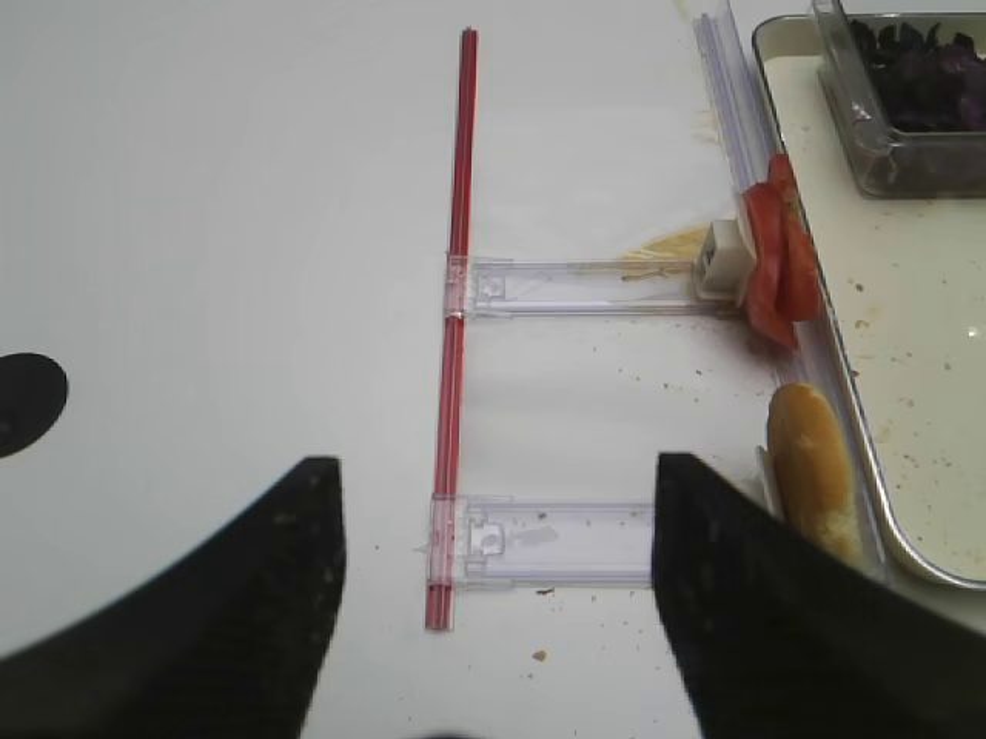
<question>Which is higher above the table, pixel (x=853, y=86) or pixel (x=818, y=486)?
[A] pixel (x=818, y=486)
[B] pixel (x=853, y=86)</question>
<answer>[A]</answer>
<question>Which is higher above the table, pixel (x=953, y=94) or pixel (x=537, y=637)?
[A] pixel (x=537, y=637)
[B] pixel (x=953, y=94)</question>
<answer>[B]</answer>
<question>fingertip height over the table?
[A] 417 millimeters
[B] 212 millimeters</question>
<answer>[B]</answer>
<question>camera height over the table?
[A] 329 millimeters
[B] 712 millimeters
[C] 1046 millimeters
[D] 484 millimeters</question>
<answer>[A]</answer>
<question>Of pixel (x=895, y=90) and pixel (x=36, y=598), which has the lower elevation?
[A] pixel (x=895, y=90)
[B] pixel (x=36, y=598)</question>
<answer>[B]</answer>
